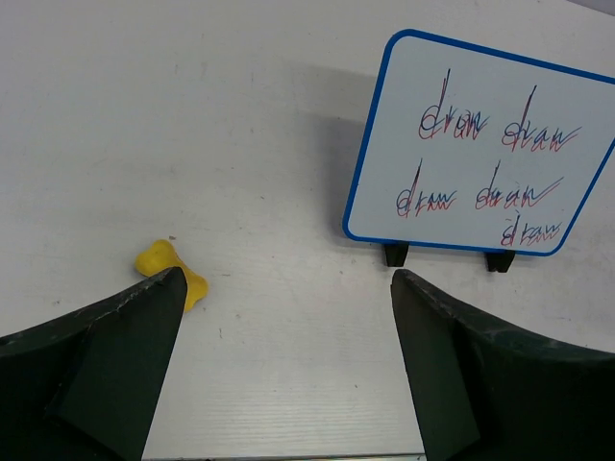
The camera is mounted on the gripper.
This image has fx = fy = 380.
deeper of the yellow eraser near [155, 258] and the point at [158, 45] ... The point at [158, 45]
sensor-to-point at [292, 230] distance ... 425 mm
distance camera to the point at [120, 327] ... 99 mm
